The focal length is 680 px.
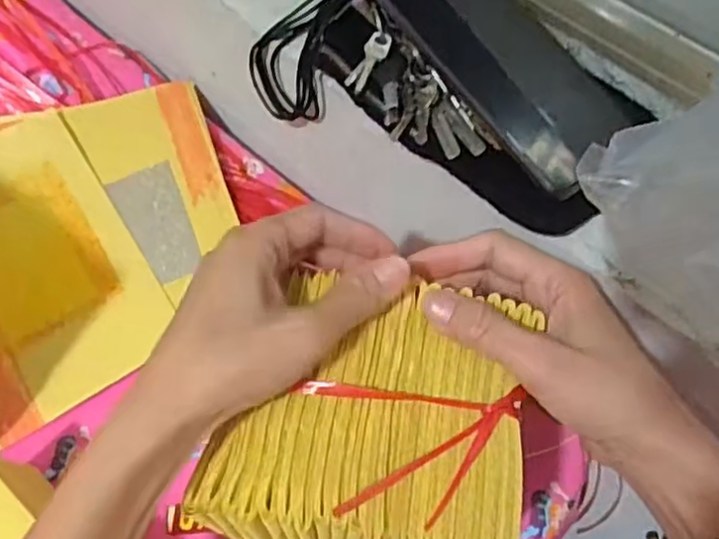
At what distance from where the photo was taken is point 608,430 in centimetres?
28.3

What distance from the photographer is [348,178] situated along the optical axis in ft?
1.798

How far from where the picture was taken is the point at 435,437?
0.965 ft

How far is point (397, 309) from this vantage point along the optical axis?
322mm

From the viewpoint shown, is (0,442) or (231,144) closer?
(0,442)

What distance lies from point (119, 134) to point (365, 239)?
309 millimetres

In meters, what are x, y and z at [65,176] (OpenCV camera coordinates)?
(-0.231, -0.073, 0.539)

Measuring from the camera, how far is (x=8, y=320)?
1.628 ft

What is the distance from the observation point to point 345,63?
0.405 meters

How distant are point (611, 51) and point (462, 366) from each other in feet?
0.725

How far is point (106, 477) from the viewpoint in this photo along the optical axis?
24.6 cm

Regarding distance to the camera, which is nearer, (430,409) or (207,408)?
(207,408)

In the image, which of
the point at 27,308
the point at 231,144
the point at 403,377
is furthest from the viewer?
the point at 231,144

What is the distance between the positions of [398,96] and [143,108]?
0.882 ft

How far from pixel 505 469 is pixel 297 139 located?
13.72 inches

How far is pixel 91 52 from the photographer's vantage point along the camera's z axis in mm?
626

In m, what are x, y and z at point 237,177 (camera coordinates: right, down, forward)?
(-0.098, -0.074, 0.551)

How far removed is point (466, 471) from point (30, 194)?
41.3 cm

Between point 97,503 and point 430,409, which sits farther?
point 430,409

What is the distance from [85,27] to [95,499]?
527 mm

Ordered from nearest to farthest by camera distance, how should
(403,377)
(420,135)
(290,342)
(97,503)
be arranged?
(97,503), (290,342), (403,377), (420,135)

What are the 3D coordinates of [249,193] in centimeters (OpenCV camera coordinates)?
(-8.7, -5.9, 53.6)

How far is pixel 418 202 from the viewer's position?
52.8 centimetres
